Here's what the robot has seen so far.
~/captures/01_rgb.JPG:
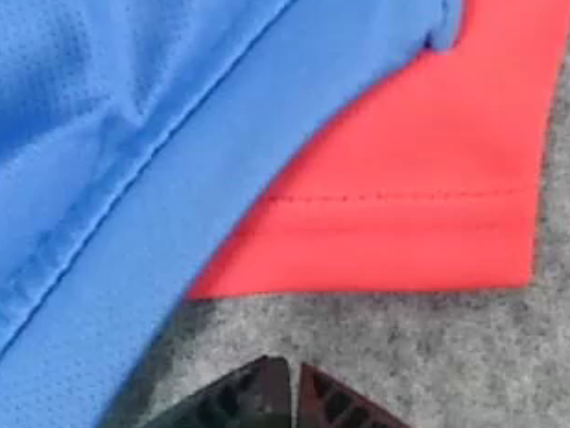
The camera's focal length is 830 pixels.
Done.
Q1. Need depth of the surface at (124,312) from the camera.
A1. 0.127 m

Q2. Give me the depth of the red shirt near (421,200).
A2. 0.128 m

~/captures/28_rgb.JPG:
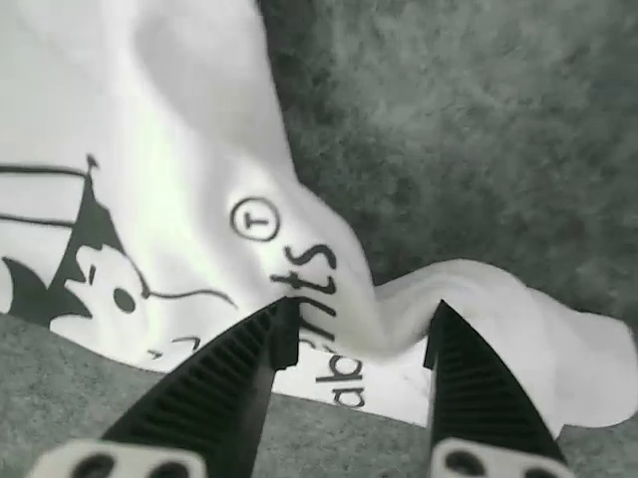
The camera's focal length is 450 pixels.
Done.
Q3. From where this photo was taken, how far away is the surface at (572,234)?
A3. 0.155 m

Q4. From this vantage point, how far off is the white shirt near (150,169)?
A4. 0.127 m

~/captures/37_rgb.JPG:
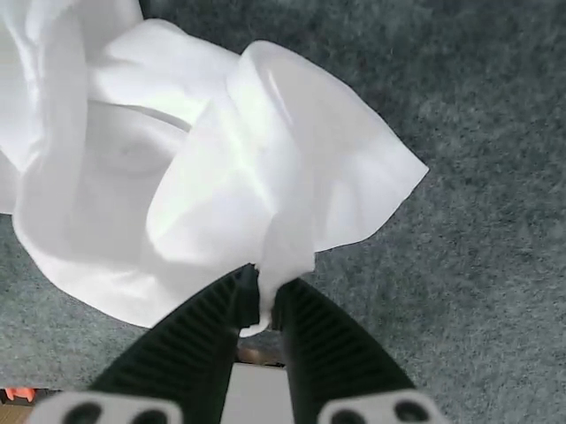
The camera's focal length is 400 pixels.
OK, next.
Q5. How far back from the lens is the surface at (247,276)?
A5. 0.124 m

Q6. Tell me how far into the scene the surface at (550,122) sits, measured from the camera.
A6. 0.181 m

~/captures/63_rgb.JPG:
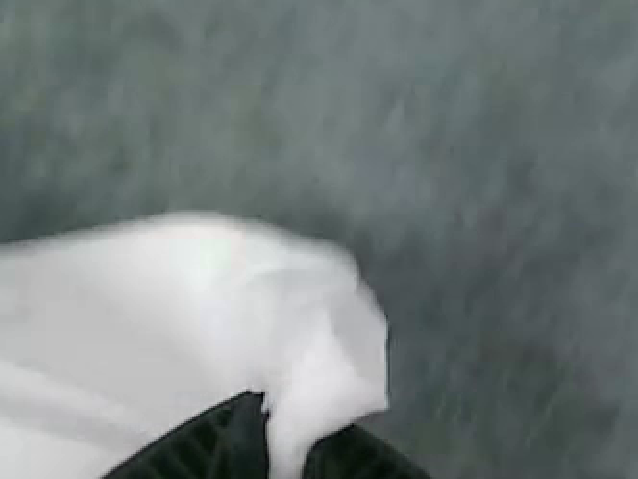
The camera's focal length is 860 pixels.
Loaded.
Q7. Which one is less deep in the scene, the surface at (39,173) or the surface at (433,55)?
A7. The surface at (39,173)

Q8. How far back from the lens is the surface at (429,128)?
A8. 0.259 m

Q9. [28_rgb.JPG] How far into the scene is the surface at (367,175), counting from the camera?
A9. 0.148 m

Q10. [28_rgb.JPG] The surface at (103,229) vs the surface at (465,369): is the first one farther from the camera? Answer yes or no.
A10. Yes

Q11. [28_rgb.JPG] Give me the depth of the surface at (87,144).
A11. 0.133 m

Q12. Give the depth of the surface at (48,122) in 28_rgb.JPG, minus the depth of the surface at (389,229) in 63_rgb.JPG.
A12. -0.115 m

